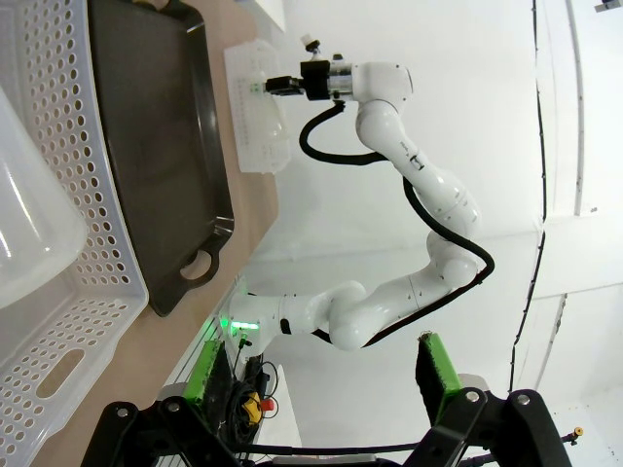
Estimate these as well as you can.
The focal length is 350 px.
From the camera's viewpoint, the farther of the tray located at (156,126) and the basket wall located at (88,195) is the tray.
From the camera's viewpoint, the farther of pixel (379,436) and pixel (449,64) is pixel (379,436).
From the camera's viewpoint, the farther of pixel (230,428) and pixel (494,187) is pixel (494,187).
